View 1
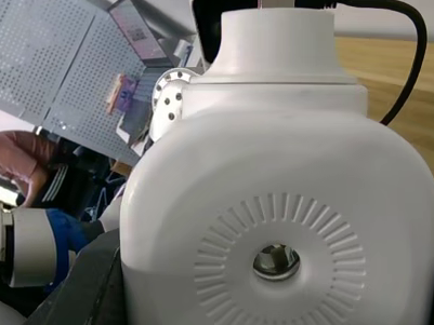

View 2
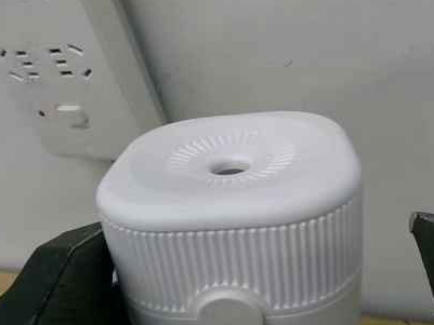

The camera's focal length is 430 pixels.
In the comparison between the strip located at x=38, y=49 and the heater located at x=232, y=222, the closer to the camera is the heater.
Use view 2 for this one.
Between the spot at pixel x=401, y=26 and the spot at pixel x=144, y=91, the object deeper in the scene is the spot at pixel x=144, y=91.
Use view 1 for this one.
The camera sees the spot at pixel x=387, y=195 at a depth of 2.7 inches.
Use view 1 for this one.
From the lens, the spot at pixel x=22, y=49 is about 50.0 inches away.
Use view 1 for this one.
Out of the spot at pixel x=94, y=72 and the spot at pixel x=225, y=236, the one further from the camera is the spot at pixel x=94, y=72.
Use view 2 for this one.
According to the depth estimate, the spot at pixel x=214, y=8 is 8.5 inches from the camera.
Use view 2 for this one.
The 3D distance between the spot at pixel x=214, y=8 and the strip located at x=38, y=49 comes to 3.9 inches.
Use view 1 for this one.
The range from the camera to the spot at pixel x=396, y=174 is 2.7 inches.
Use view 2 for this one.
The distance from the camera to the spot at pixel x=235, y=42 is 8.8 inches.
